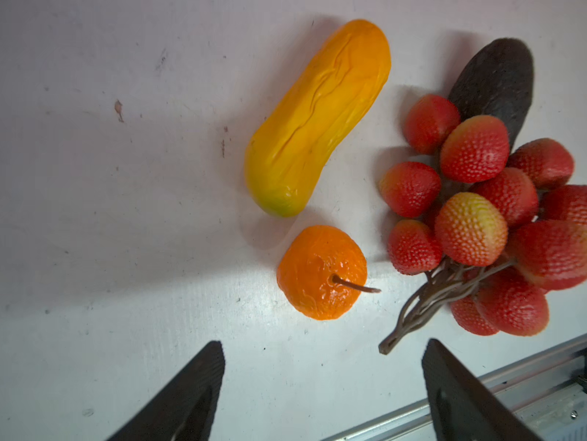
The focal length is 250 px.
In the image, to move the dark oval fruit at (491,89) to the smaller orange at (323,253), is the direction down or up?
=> down
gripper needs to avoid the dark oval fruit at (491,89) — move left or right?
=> left
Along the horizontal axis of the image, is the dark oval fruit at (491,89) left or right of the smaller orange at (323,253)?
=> right
